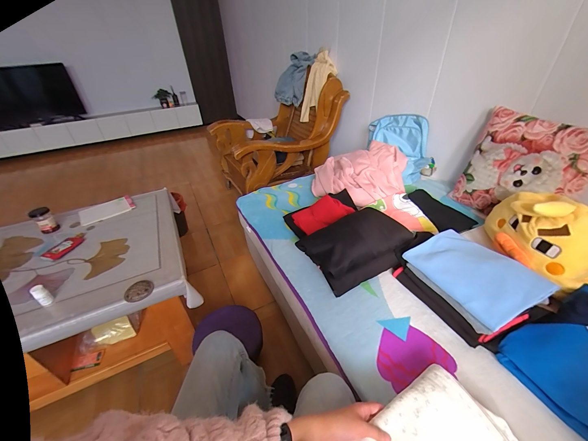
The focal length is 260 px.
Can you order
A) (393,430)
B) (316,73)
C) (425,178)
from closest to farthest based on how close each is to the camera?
(393,430), (425,178), (316,73)

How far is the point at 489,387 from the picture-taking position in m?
0.523

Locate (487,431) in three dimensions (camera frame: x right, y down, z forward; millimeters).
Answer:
(322, 350, 427)

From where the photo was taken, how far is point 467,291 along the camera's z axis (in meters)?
0.583

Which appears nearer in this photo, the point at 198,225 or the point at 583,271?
the point at 583,271

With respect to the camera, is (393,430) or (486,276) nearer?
(393,430)

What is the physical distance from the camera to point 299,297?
0.752m

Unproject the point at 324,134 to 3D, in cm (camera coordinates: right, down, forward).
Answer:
(19.6, -55.7, 166.0)

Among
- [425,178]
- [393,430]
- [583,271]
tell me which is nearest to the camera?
[393,430]

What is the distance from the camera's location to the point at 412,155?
1269 mm

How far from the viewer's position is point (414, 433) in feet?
1.408

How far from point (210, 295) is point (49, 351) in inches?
25.72

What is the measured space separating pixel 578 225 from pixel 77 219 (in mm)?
1617

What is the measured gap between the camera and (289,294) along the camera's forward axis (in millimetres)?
840

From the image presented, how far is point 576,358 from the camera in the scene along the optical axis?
0.512 metres

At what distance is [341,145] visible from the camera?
1.940 m

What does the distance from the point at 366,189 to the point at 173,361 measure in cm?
106.8

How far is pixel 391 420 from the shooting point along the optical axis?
438 millimetres

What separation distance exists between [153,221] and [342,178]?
0.805m

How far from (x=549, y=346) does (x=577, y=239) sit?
25.7 centimetres

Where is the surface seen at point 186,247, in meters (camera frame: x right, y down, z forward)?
(-0.678, 0.167, 1.611)

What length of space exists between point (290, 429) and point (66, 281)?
2.638 feet

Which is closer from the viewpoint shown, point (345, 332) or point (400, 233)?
point (345, 332)
